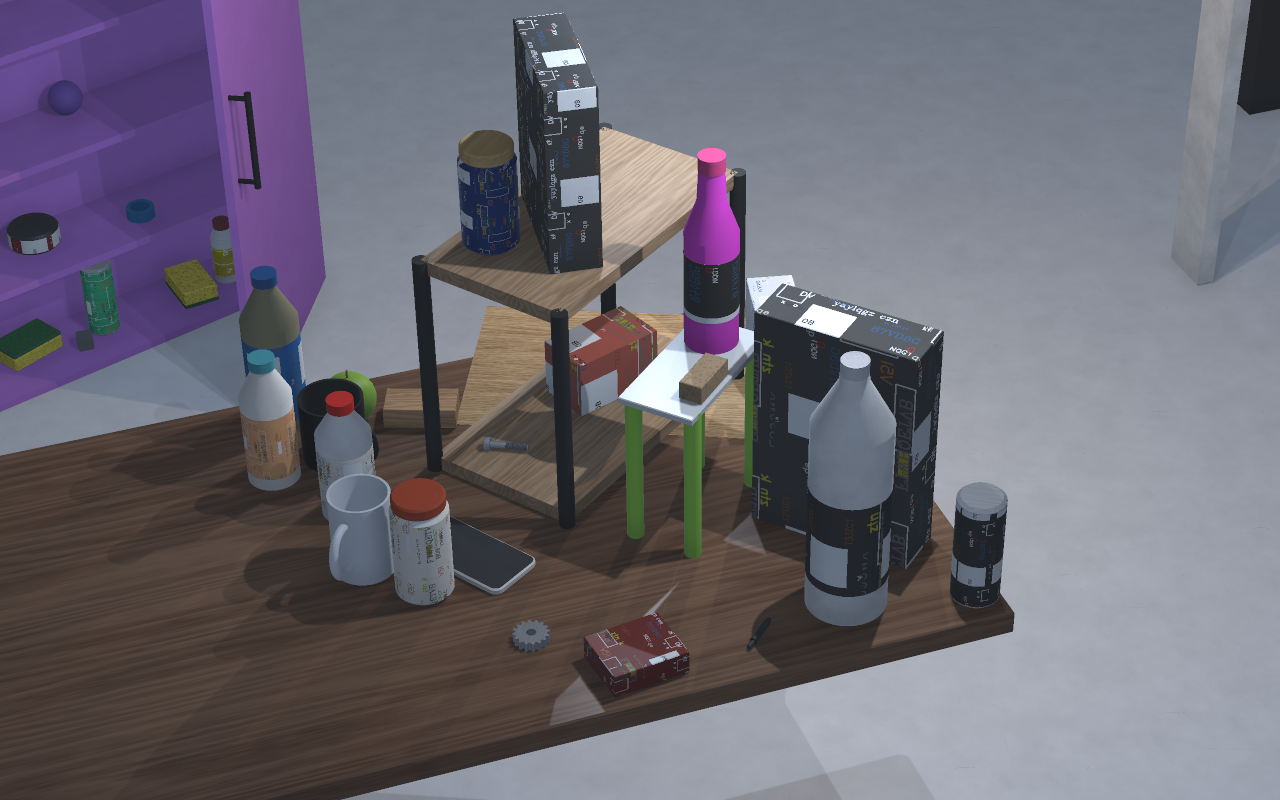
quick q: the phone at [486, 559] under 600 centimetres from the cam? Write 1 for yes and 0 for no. 1
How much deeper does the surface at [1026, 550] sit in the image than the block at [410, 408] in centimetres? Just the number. 99
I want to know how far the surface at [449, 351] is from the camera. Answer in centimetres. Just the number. 452
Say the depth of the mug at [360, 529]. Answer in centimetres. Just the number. 281
